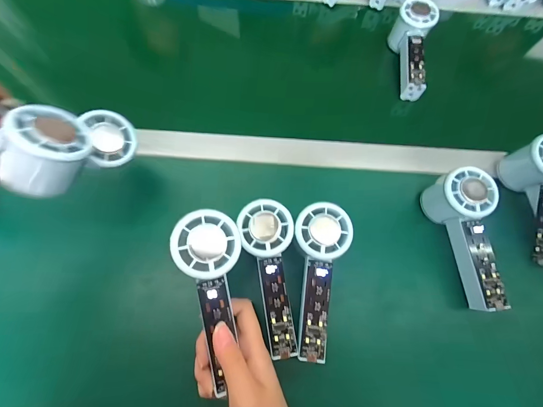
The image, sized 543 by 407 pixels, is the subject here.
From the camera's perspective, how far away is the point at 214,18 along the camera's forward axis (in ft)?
2.093

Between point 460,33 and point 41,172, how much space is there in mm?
1167

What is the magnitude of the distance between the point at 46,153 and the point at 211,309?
0.588 feet

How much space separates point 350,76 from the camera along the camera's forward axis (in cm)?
62.0

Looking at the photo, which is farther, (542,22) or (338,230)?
(542,22)

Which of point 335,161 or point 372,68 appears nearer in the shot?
point 335,161

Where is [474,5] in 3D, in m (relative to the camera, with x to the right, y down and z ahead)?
(0.385, -0.375, 0.518)

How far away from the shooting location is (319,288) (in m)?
0.278

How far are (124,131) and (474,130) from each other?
102.9cm

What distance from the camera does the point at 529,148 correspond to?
32.4 cm

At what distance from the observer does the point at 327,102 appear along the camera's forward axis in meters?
0.670

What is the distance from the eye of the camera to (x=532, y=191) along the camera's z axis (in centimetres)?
33.7

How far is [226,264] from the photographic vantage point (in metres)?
0.240

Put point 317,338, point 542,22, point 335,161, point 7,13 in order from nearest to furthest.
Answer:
point 317,338 → point 335,161 → point 542,22 → point 7,13

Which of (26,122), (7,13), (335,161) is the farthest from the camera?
(7,13)

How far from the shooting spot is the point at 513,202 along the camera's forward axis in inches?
14.08

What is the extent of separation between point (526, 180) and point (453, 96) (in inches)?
30.05

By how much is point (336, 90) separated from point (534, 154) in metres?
0.422

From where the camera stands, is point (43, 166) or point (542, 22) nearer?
point (43, 166)

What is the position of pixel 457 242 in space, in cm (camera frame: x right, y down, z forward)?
(21.2, 4.4, 31.4)

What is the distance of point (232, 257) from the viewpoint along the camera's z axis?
24.2 cm

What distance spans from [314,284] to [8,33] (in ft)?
2.923

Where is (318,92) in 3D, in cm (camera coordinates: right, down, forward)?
(11.4, -27.3, 67.9)
